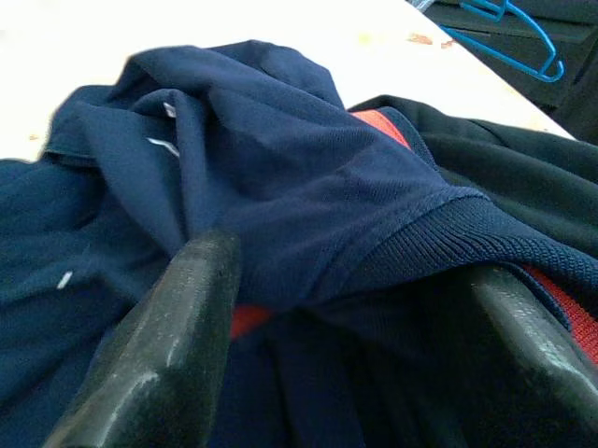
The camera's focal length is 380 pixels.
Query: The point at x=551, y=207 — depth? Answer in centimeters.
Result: 14.8 centimeters
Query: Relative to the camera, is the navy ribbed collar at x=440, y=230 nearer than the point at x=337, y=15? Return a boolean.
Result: true
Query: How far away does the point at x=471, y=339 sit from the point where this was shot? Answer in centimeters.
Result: 6.8 centimeters
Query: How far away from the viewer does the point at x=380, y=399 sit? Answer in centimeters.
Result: 10.3 centimeters
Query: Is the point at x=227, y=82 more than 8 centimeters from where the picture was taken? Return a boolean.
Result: true
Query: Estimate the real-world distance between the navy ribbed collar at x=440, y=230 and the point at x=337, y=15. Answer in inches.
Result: 16.4 inches
